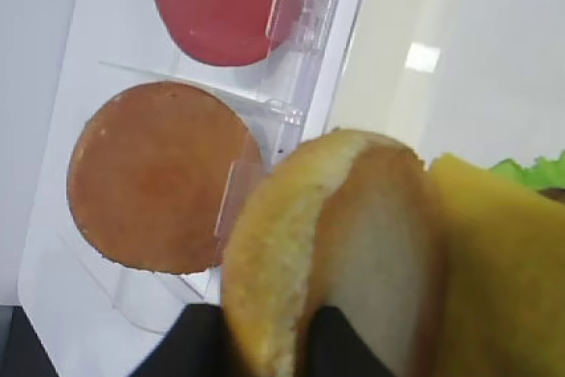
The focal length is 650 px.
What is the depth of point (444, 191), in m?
0.158
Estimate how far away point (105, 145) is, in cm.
28.4
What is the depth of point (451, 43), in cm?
24.2
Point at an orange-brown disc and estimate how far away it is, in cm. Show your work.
Pixel: (157, 150)
Edges: (120, 262), (194, 87)
Size in pixels = sqrt((194 - 120)**2 + (262 - 87)**2) = 190 px
Real size ~ 8.7 cm
Distance = focal length * real size / size in pixels = 650 * 8.7 / 190 = 29.8 cm
